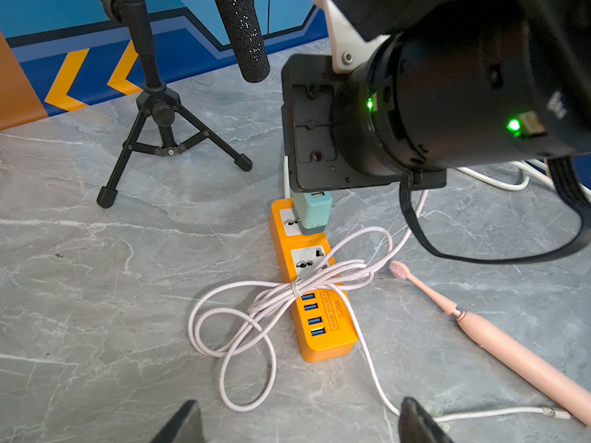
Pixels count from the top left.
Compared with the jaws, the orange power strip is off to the right.
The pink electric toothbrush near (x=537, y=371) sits 28.7 centimetres from the gripper's fingertips.
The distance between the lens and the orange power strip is 25.5 centimetres.
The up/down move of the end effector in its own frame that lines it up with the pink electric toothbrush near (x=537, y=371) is 13.5 centimetres down.
